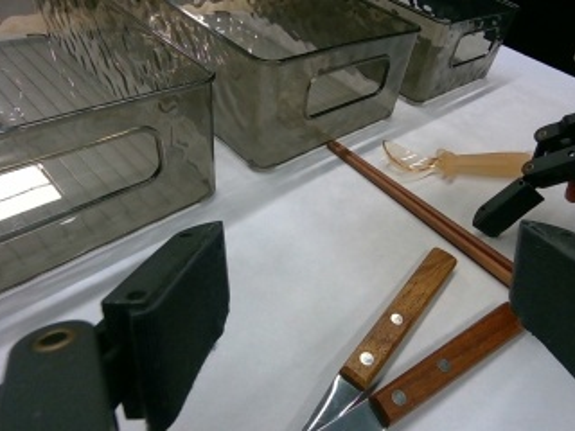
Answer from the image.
For the translucent amber plastic spoon versus the wooden handle at x=363, y=363, the deeper object is the translucent amber plastic spoon.
Width-wise, the wooden handle at x=363, y=363 comes in at 13 millimeters.
